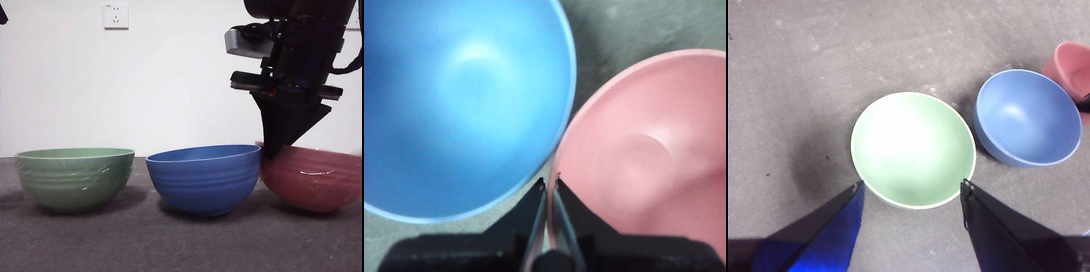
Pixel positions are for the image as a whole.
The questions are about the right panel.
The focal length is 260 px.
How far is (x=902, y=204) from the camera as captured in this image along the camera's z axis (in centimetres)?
27.0

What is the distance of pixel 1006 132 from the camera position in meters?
0.423

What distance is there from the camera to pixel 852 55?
0.453 meters

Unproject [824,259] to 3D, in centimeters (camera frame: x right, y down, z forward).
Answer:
(-3.0, 4.1, 8.7)

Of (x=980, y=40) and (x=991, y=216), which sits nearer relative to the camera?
(x=991, y=216)

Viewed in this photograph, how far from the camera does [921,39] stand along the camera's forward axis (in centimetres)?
50.1

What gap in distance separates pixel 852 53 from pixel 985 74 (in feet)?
0.814

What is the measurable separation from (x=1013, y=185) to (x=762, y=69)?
0.429 metres

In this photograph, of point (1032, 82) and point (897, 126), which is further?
point (1032, 82)

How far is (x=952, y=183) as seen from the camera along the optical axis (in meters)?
0.319

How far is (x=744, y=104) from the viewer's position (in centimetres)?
37.5

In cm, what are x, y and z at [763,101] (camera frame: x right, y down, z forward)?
(-22.2, -5.1, 38.3)

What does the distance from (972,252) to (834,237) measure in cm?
28.7

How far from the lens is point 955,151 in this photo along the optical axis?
0.341m

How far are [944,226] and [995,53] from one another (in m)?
0.355

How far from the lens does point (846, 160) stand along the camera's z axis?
1.193 ft

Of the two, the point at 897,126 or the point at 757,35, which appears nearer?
the point at 897,126
